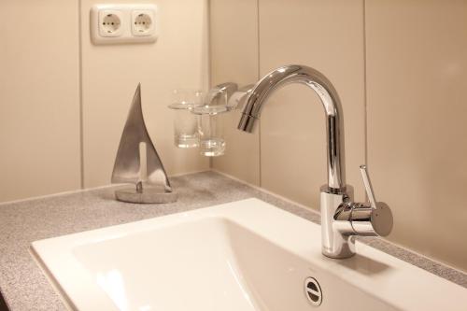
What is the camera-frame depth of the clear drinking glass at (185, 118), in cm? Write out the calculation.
Edge pixels: (186, 89), (182, 148)
Physical size across the line of sight ≈ 12.6 cm
Size in pixels = sqrt((186 - 182)^2 + (148 - 89)^2) = 59 px
Focal length ≈ 600 px
Depth = focal length * physical size / size in pixels = 600 * 12.6 / 59 = 128.1 cm
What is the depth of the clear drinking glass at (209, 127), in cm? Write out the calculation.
Edge pixels: (209, 105), (209, 156)
Physical size across the line of sight ≈ 10.9 cm
Size in pixels = 156 - 105 = 51 px
Depth = focal length * physical size / size in pixels = 600 * 10.9 / 51 = 128.2 cm
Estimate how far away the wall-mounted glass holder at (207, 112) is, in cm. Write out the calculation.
Edge pixels: (168, 106), (244, 106)
Physical size across the line of sight ≈ 16.1 cm
Size in pixels = 244 - 168 = 76 px
Depth = focal length * physical size / size in pixels = 600 * 16.1 / 76 = 127.1 cm
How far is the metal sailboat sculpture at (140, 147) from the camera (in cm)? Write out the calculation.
Edge pixels: (138, 85), (175, 200)
Physical size across the line of sight ≈ 25.0 cm
Size in pixels = sqrt((175 - 138)^2 + (200 - 85)^2) = 121 px
Depth = focal length * physical size / size in pixels = 600 * 25.0 / 121 = 124.0 cm
